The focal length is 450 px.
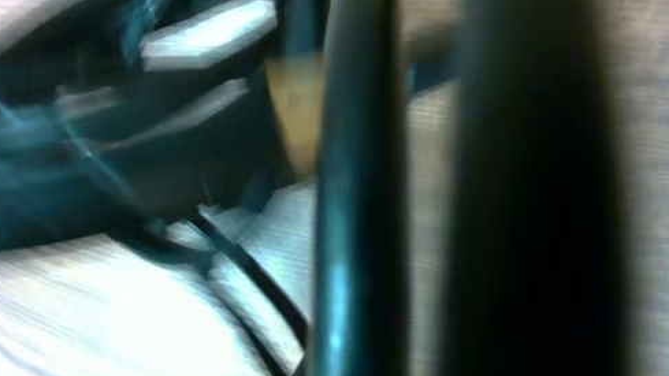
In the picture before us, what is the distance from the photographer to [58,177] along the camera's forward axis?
249 mm

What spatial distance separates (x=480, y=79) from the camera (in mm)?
157

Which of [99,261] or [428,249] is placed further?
[99,261]

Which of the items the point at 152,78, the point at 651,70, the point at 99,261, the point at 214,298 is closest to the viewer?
the point at 651,70

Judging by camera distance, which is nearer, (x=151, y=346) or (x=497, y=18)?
(x=497, y=18)

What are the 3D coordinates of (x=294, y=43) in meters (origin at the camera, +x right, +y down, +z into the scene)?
(-0.016, -0.058, 0.180)

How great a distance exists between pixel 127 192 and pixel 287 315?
10.7cm

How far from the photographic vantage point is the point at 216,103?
8.07 inches

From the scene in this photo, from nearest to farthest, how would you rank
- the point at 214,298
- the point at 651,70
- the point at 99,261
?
1. the point at 651,70
2. the point at 214,298
3. the point at 99,261

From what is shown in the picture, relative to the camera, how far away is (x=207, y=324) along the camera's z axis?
244 millimetres

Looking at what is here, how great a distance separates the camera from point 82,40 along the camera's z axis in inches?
8.88

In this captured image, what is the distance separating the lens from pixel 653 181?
144 millimetres

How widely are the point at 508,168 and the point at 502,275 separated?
1.66 inches

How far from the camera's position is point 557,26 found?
14.4 centimetres

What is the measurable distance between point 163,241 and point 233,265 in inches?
1.74

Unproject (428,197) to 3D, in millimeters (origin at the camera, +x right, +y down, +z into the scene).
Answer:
(38, 4, 176)

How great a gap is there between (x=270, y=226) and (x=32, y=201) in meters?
0.155

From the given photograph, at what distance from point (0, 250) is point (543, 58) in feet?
1.112

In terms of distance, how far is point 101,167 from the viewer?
0.239m

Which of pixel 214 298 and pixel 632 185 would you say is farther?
pixel 214 298

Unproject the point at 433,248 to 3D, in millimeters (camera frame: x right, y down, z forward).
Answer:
(40, 25, 180)

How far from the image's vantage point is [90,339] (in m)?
0.290

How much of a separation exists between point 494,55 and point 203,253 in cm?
16.6
